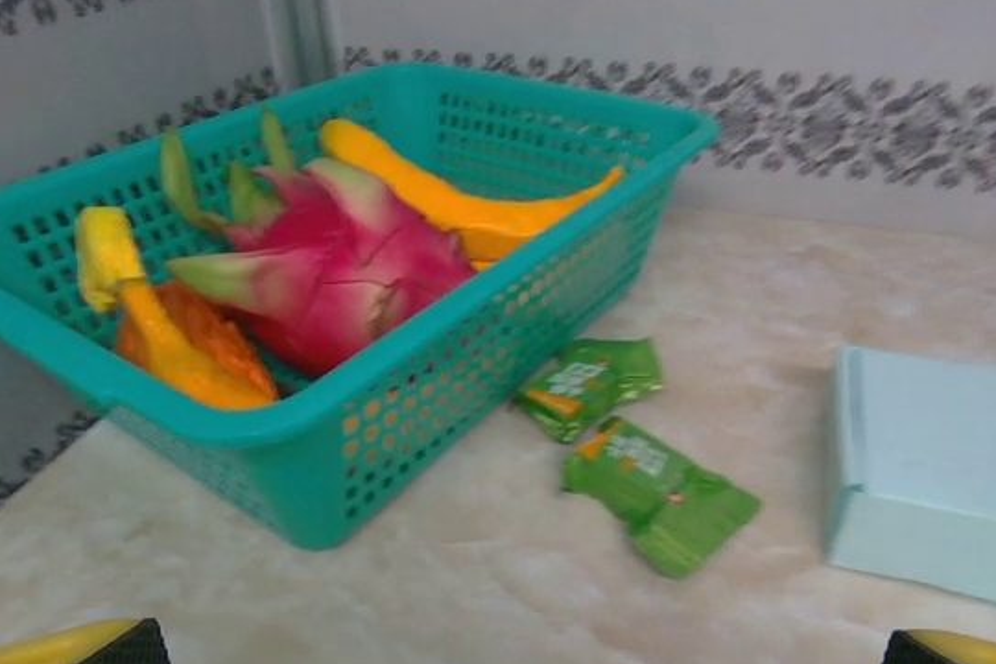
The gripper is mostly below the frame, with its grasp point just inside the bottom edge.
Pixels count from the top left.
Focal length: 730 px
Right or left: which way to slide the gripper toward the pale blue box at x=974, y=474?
Right.

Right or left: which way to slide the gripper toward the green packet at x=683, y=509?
Right.

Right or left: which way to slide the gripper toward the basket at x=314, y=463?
Left.

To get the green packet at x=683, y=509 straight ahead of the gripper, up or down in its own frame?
Down.

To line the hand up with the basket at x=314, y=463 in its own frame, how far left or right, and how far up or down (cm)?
Left by 7.2 centimeters; down by 5.8 centimeters.

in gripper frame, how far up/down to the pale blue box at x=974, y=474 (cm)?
Down by 7.6 centimeters.

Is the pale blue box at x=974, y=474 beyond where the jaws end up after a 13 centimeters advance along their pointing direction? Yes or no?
Yes.

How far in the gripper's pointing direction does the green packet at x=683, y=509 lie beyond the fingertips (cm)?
18.7 centimeters.

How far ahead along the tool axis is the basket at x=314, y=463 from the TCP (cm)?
14.5 centimeters.

